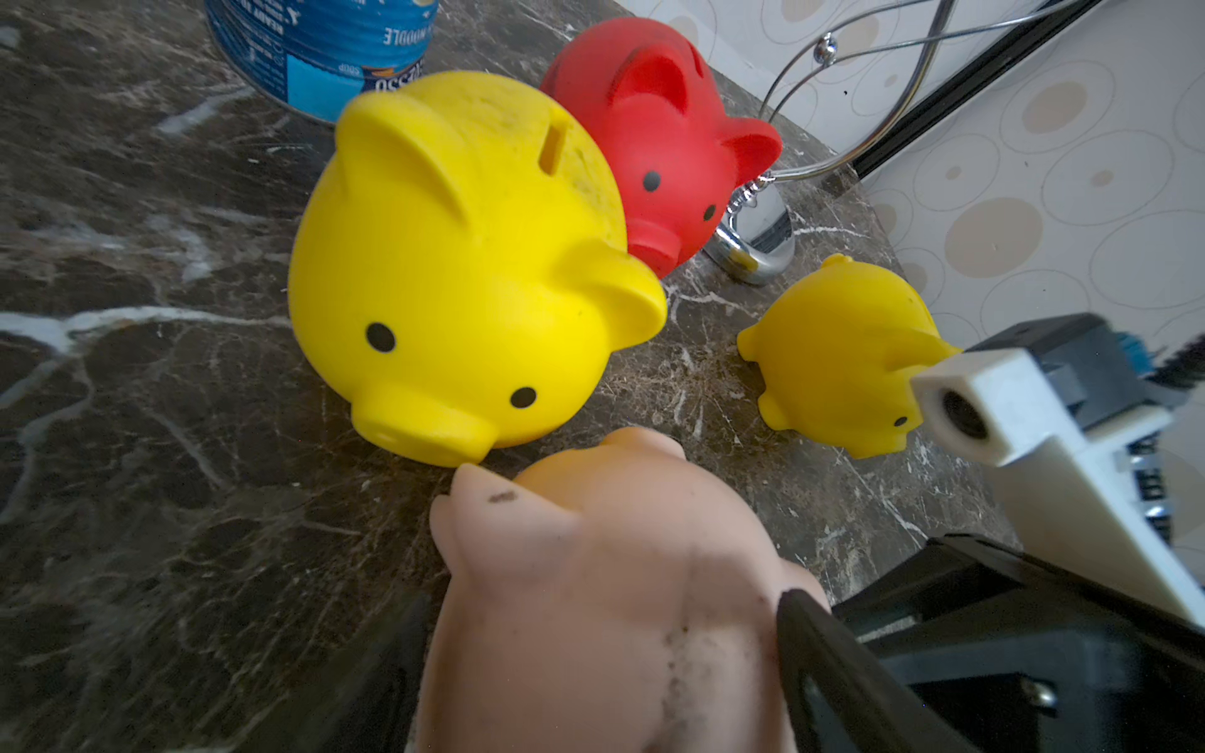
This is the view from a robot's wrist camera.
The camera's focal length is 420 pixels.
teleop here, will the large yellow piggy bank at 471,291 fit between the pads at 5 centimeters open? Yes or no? no
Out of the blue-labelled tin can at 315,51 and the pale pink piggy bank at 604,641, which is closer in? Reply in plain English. In the depth comparison of the blue-labelled tin can at 315,51 and the pale pink piggy bank at 604,641, the closer one is the pale pink piggy bank.
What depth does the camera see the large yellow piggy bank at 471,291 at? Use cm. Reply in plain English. The range from the camera to the large yellow piggy bank at 471,291 is 10.2 centimeters.
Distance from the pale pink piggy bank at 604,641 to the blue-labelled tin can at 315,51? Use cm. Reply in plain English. The vector from the blue-labelled tin can at 315,51 to the pale pink piggy bank at 604,641 has a length of 21.9 centimeters.
